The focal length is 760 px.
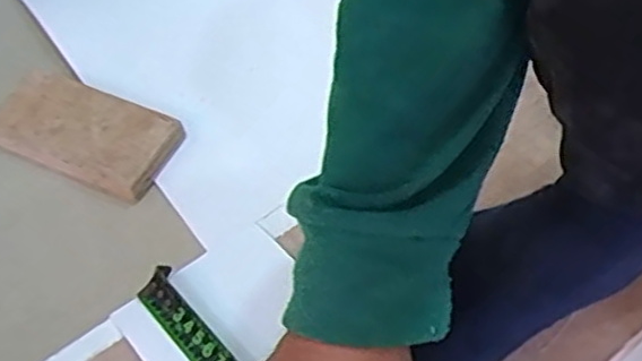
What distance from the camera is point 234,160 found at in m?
0.541

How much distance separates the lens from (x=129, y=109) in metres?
0.548

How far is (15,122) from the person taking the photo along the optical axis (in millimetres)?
548

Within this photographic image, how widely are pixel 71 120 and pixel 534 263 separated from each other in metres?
0.340

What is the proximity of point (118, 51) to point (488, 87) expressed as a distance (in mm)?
363

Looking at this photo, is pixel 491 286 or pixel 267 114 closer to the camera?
pixel 491 286

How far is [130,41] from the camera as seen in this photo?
0.598 meters

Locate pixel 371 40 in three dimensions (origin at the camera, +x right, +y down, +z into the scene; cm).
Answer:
(2.1, -5.8, 31.3)

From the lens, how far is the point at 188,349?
431mm

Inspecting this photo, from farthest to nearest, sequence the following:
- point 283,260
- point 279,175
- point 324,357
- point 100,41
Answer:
1. point 100,41
2. point 279,175
3. point 283,260
4. point 324,357

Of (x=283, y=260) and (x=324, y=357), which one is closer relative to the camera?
(x=324, y=357)

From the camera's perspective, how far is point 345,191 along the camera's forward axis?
1.018 ft

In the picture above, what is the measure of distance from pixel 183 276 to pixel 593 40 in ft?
0.966

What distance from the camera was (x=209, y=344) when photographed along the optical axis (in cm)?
42.9

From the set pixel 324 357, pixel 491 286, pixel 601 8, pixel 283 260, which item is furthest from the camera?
pixel 283 260

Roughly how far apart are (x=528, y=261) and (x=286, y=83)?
0.865ft

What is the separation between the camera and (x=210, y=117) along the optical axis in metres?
0.563

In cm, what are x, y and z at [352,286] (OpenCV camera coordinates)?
(1.2, 4.3, 30.7)

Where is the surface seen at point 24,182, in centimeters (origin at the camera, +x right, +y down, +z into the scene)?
(-20.2, 0.2, 52.3)

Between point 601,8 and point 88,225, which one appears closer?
point 601,8

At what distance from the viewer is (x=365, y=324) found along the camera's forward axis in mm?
308

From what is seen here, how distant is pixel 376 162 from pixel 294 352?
87 millimetres

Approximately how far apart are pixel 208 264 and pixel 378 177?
194mm
